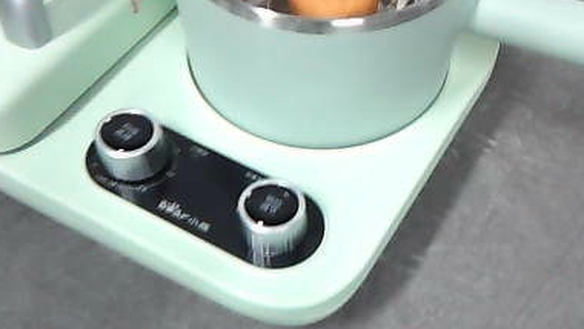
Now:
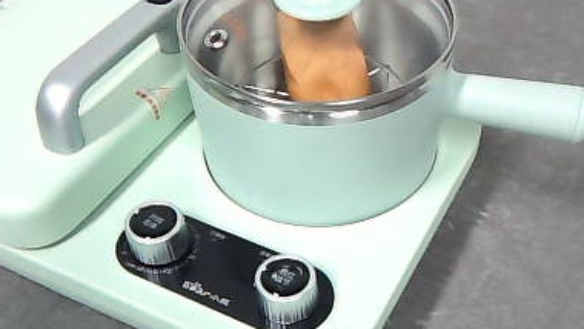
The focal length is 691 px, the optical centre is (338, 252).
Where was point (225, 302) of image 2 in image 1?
[205, 226]
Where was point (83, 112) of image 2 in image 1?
[49, 0]
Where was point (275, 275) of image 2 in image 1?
[261, 203]
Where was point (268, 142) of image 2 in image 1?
[259, 50]
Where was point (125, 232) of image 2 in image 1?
[95, 142]
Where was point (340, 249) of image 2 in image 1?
[334, 176]
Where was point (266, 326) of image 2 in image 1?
[249, 256]
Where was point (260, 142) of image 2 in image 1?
[250, 50]
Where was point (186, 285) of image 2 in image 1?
[163, 205]
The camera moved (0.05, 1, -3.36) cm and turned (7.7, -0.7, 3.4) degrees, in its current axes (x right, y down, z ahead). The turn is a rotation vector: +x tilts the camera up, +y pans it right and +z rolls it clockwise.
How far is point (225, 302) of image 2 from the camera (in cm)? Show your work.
In image 1: (205, 226)
Lens distortion: small
With the camera's turn undone = (205, 226) rotated by (-7.7, 0.7, -3.4) degrees = (215, 327)
Parallax in y = 327 - 302 = 25 px
Pixels from centre = 327 - 252 = 75 px
Depth = (focal length × move down - pixels from centre × move ahead) / parallax = (691 × 1 - 75 × (-3.36)) / 25 = (691 - (-252)) / 25 = 943 / 25 = 37.7 cm
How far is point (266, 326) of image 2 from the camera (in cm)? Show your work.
In image 1: (249, 256)
Lens distortion: small
With the camera's turn undone = (249, 256) rotated by (-7.7, 0.7, -3.4) degrees = (260, 354)
Parallax in y = 354 - 326 = 28 px
Pixels from centre = 354 - 252 = 102 px
Depth = (focal length × move down - pixels from centre × move ahead) / parallax = (691 × 1 - 102 × (-3.36)) / 28 = (691 - (-342.72)) / 28 = 1033.72 / 28 = 36.9 cm
